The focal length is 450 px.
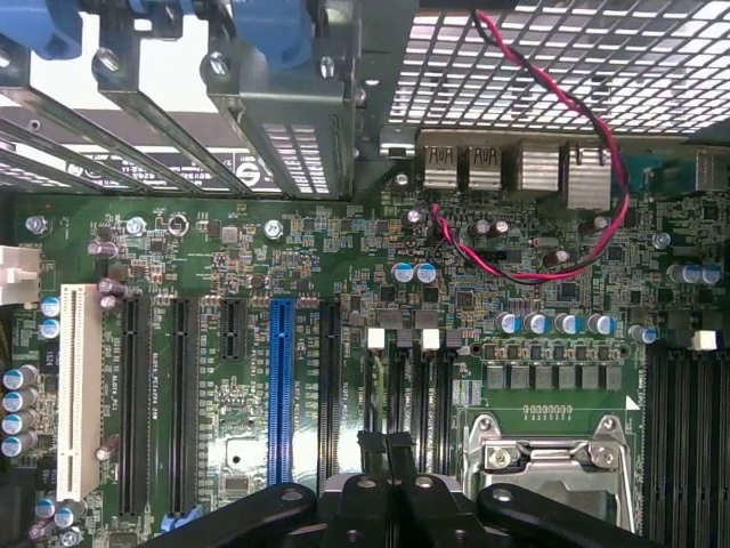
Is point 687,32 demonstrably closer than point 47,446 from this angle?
Yes

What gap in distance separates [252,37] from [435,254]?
133 millimetres

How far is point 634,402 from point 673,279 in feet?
0.19

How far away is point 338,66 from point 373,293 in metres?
0.12

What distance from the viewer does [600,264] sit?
0.652ft

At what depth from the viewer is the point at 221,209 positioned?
0.634ft

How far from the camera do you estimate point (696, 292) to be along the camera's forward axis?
7.90 inches

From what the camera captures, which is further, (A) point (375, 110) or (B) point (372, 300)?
(B) point (372, 300)

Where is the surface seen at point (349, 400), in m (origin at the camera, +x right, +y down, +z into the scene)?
(-0.006, 0.052, 0.195)

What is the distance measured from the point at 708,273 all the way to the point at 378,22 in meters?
0.19

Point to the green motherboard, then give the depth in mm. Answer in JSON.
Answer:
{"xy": [341, 285], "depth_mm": 195}

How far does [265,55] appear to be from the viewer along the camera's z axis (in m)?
0.08

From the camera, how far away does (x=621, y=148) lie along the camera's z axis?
17.5 centimetres

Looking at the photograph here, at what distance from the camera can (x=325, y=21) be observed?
3.23 inches

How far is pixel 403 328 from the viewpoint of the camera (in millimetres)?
194

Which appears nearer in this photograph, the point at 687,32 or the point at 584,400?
the point at 687,32

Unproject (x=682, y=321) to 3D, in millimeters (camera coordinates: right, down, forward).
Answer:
(141, 19, 196)

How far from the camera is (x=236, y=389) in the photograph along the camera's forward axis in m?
0.19

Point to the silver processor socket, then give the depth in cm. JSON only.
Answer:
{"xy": [548, 456], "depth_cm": 19.2}

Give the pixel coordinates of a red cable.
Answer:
(623, 180)
